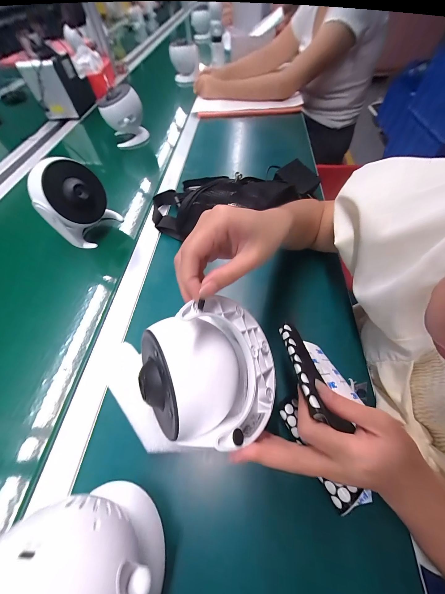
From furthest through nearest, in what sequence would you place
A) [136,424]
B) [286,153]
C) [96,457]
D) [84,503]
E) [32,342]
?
[286,153]
[32,342]
[96,457]
[136,424]
[84,503]

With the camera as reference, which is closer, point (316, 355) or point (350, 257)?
point (316, 355)

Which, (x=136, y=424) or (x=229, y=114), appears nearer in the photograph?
(x=136, y=424)

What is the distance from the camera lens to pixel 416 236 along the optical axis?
20.1cm

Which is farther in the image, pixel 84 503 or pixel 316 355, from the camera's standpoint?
pixel 316 355

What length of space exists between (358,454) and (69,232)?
20.59 inches

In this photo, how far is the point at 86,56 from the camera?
2.964ft

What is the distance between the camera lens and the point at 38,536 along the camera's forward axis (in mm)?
138

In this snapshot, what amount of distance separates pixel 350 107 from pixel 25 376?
1.617 metres

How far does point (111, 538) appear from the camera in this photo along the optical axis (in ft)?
0.495

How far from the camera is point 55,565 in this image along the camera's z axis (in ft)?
0.420

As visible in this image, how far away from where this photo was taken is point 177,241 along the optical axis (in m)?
0.432

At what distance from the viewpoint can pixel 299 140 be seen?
0.908 metres

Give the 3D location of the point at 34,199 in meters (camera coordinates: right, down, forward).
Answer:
(-0.316, -0.165, 0.359)

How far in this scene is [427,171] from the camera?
0.690ft

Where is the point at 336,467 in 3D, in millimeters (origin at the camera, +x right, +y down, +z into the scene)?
(80, 120, 150)

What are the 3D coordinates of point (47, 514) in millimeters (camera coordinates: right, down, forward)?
(-126, 156, 153)

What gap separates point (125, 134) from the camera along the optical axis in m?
0.696

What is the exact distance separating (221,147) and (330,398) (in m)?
0.716

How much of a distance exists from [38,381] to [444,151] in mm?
2148

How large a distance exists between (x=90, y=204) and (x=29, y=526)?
0.435 metres

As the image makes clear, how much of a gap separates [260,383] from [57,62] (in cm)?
112.3

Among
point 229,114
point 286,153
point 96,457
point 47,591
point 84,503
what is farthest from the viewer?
point 286,153
